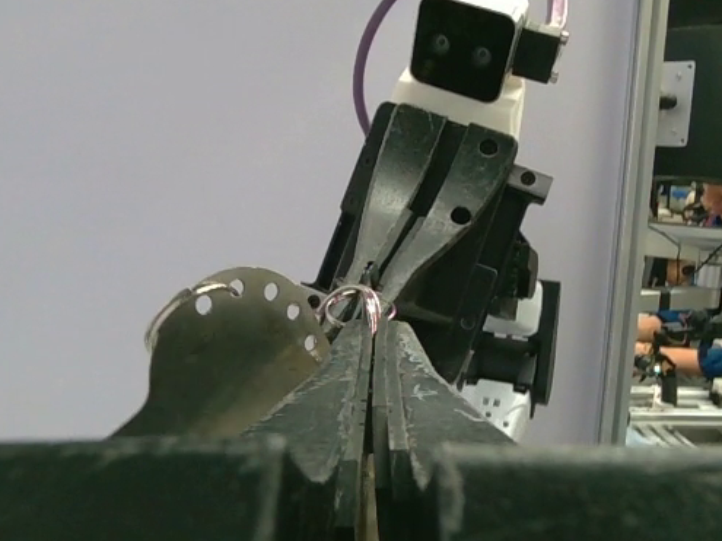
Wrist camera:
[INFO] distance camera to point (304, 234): 76 centimeters.
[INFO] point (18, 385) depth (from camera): 78 centimeters.
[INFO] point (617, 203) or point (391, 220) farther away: Point (617, 203).
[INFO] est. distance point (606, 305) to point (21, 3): 77 centimeters.
